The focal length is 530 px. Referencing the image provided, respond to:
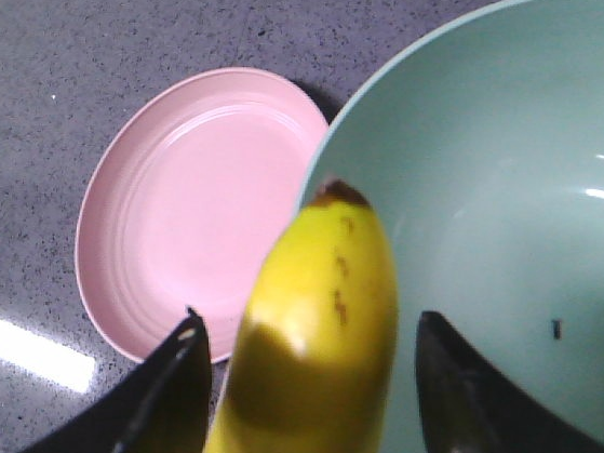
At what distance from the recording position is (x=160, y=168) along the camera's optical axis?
388 millimetres

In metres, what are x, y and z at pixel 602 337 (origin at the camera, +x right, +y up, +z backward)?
(0.129, -0.048, -0.230)

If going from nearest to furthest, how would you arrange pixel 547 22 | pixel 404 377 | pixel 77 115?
pixel 547 22 < pixel 404 377 < pixel 77 115

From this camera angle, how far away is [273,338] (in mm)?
109

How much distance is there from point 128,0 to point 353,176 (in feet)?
1.17

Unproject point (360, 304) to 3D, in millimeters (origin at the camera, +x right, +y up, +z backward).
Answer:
(12, -16, -109)

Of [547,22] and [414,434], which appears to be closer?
[547,22]

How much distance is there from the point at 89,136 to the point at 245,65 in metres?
0.15

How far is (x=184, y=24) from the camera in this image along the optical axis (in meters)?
0.44

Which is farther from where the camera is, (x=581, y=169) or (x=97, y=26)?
(x=97, y=26)

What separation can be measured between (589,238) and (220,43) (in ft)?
0.97

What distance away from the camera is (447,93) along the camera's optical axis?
0.770ft

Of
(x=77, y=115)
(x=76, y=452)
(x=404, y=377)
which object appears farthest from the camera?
(x=77, y=115)

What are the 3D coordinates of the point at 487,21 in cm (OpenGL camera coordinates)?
(7.4, 8.2, -20.8)

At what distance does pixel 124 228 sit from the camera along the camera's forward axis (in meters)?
0.38

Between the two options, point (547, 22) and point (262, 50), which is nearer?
point (547, 22)

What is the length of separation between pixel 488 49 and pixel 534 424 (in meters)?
0.18

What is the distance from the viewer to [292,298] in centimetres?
11.0

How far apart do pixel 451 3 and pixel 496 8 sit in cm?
13.8

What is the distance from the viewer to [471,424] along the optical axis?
80mm

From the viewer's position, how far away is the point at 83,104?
45.7cm

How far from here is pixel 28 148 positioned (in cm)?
46.9

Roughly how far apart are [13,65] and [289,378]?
542 mm
